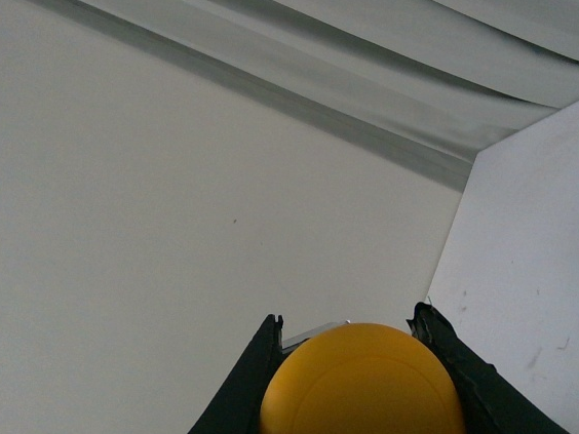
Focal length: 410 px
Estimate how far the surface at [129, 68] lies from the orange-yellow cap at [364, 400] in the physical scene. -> around 0.889 metres
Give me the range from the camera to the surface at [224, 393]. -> around 0.070 metres
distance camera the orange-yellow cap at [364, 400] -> around 0.068 metres
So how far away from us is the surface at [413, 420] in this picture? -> around 0.068 metres
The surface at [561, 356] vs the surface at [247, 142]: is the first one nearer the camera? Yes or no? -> yes
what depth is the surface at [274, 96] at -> around 0.837 metres
